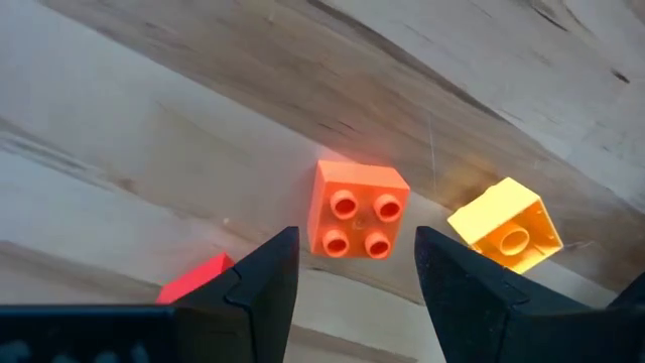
To get the yellow block at [502, 223] sliding away from the orange block at [359, 200], which side of it do I hit, right or left, camera view? Left
If you edit the photo so the orange block at [359, 200] and the yellow block at [502, 223] trade places, would the orange block at [359, 200] then be on the left or right of the yellow block at [502, 223]? Right
